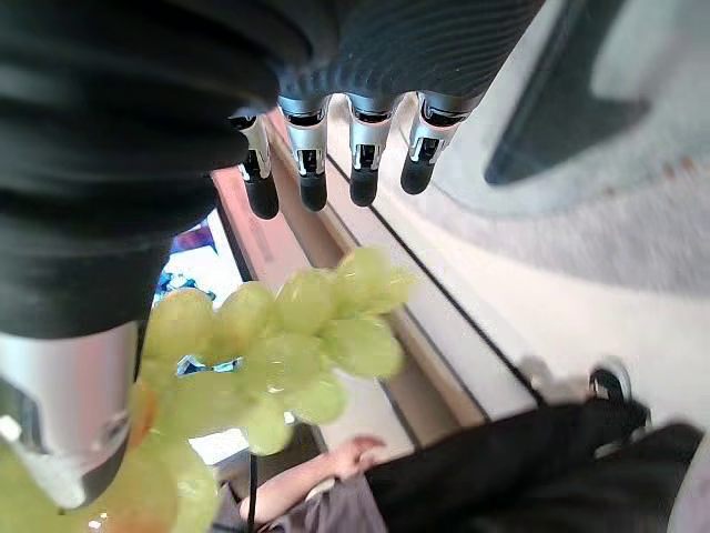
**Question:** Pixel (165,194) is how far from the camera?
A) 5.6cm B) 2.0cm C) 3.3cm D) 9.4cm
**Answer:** A

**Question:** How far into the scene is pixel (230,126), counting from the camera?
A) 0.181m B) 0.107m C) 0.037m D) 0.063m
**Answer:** D

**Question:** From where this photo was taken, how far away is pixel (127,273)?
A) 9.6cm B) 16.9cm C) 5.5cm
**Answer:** C

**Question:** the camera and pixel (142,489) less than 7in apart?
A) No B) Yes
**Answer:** B

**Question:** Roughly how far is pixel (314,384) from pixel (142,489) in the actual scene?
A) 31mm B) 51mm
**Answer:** B

